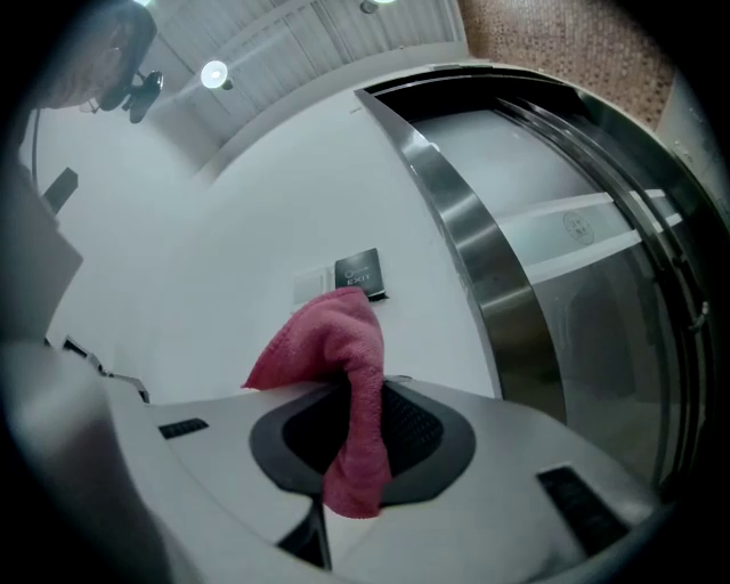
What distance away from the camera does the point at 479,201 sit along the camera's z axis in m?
0.234

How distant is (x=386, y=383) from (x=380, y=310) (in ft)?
0.564

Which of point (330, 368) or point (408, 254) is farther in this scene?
point (408, 254)

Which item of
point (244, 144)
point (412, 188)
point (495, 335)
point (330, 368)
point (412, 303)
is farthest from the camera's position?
point (244, 144)

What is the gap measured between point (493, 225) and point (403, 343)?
218 millimetres

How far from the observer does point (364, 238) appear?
329 mm

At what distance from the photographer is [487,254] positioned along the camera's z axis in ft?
0.663

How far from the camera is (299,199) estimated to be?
491 millimetres

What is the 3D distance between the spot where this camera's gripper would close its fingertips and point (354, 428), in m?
0.039

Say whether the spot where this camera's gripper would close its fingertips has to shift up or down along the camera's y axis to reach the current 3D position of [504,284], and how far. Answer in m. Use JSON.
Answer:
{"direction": "up", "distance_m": 0.055}

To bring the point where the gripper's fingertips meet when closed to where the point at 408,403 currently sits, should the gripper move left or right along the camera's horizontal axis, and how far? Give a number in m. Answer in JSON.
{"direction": "right", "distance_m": 0.027}

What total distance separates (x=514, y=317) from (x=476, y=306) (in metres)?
0.049

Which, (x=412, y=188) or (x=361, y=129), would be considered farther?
(x=361, y=129)

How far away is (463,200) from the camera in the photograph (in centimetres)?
24.5

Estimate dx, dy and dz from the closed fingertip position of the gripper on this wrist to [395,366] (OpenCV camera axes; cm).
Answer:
(4.8, 5.7, 11.4)

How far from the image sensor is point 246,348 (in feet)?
1.100

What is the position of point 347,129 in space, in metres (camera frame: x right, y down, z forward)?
(-0.086, -0.745, 0.648)

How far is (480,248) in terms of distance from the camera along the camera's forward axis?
0.685 feet

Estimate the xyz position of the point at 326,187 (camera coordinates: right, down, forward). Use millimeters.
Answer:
(-114, -291, 461)

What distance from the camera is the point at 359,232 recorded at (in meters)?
0.340

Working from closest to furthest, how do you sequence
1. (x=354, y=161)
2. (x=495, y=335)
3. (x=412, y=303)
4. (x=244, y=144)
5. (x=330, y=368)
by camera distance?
(x=330, y=368)
(x=495, y=335)
(x=412, y=303)
(x=354, y=161)
(x=244, y=144)

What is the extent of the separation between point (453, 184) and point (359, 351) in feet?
1.059

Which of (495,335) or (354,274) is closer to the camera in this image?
(495,335)

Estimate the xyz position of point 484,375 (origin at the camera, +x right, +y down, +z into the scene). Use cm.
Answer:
(14.8, 11.2, 17.6)

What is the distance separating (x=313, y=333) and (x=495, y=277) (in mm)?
220

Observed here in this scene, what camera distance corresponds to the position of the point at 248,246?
49.7 cm

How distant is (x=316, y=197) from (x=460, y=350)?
50.0 cm
